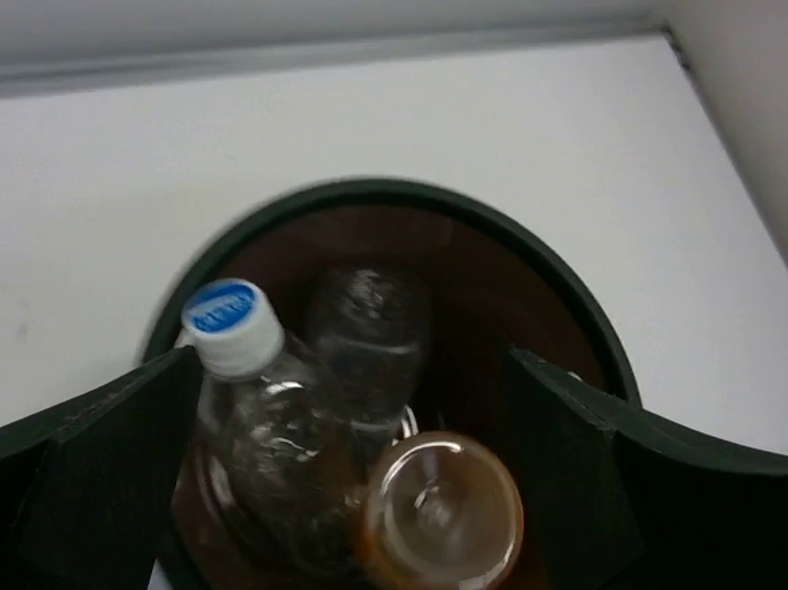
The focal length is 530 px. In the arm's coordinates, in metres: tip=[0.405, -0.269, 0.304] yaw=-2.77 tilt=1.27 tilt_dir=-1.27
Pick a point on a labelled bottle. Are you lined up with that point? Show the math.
Labelled bottle: at (284, 470)
Spot straight below the gripper: (318, 406)
Offset right in the picture ~ -0.011 m
Offset up in the picture ~ -0.023 m
Picture right, in the arm's axes = (cos(yaw), sin(yaw)) = (cos(-2.77), sin(-2.77)) = (-0.932, -0.363)
Picture up, in the arm's axes = (-sin(yaw), cos(yaw)) = (0.363, -0.932)
Move = offset right * picture right + offset up * picture up = -0.011 * (-0.932, -0.363) + (-0.023) * (0.363, -0.932) = (0.002, 0.025) m
New position = tip + move = (0.405, -0.269) + (0.002, 0.025) = (0.407, -0.244) m
Length of the move = sqrt(0.002**2 + 0.025**2) = 0.025 m
Lined up (within 0.02 m)? 0.025 >= 0.02, so no
